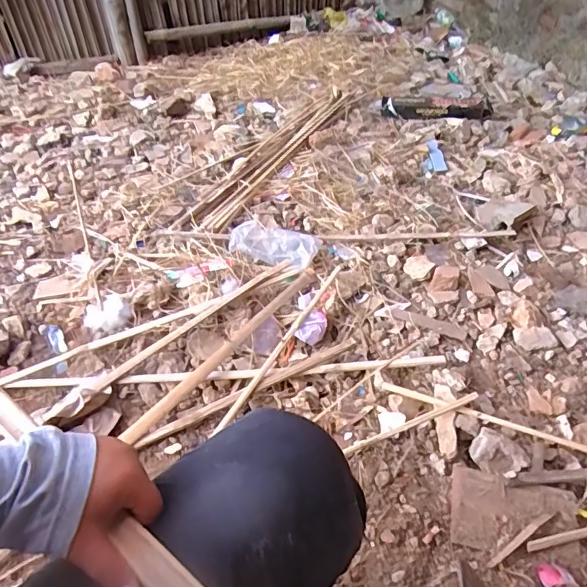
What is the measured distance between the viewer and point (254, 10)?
2.407 m

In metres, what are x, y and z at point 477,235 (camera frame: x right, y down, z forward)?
(0.471, -0.149, 1.246)

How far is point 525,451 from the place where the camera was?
0.851 metres

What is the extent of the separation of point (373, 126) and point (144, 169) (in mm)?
801

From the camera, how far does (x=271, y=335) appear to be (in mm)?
1010

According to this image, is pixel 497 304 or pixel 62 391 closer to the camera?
pixel 62 391

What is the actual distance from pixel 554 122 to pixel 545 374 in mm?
1175

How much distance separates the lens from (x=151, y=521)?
408 millimetres

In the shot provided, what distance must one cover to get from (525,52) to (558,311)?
58.52 inches

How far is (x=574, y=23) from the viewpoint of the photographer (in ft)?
6.177

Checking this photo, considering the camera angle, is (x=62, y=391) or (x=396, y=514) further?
(x=62, y=391)

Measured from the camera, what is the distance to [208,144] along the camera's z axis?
159.9 centimetres

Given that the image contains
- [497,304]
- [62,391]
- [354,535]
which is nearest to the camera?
[354,535]

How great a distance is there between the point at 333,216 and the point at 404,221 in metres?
0.188

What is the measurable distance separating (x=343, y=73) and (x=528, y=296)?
51.88 inches

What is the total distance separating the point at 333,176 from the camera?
142.2cm

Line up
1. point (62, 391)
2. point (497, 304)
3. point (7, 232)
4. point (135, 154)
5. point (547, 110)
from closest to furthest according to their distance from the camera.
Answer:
point (62, 391), point (497, 304), point (7, 232), point (135, 154), point (547, 110)

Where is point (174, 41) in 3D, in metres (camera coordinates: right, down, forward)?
(-0.551, -1.164, 2.243)

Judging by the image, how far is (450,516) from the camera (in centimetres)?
78.1

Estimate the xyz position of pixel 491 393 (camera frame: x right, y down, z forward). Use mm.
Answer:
(394, 199, 969)

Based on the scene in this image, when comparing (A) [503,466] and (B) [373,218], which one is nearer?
(A) [503,466]

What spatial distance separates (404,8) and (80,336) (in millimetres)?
2259

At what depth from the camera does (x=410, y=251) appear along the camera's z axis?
1.191 m
